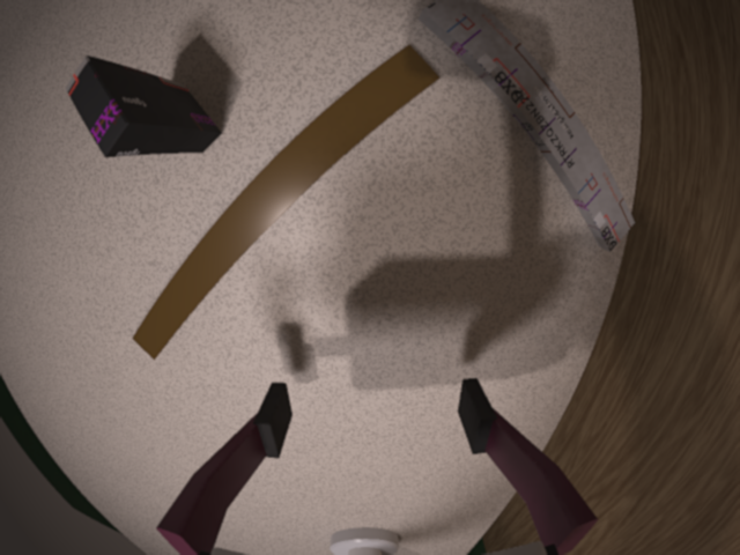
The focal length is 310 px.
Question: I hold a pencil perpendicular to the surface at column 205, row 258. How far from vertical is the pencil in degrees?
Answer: 0

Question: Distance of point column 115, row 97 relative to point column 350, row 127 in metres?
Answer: 0.107

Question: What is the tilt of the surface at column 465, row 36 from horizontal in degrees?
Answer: 0

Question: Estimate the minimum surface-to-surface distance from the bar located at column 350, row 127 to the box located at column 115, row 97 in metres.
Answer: 0.034

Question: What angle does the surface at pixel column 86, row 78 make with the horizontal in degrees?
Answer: 0

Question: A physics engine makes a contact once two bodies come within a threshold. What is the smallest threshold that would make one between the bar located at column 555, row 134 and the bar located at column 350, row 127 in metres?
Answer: 0.019

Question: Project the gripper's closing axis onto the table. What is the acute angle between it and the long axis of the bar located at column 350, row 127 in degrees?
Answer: 40

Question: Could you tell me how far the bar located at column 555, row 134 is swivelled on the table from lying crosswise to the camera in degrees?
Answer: 44

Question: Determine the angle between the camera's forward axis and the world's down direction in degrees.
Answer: 21

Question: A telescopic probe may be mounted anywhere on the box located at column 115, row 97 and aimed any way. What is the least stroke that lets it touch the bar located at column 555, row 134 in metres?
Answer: 0.124

